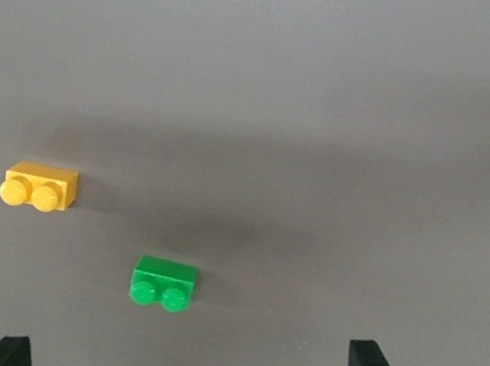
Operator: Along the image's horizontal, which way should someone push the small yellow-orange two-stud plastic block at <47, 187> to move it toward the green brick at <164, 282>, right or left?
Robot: right
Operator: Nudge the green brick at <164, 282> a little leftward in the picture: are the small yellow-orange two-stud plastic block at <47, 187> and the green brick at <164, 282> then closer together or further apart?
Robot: closer together
